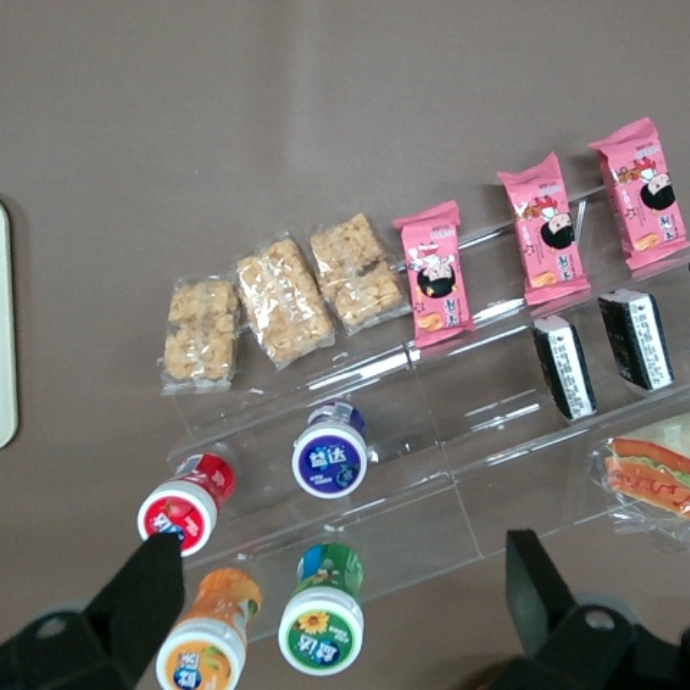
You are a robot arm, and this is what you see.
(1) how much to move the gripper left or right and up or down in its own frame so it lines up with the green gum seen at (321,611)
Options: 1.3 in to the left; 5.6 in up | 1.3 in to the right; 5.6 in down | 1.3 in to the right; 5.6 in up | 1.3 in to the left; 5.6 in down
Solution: 1.3 in to the left; 5.6 in down
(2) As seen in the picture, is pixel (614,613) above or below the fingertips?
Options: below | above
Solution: below
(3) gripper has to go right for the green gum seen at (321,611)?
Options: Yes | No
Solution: No
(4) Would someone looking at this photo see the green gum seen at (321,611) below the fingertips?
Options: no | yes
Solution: yes
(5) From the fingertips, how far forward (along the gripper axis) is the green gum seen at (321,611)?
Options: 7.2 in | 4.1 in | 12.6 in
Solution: 7.2 in
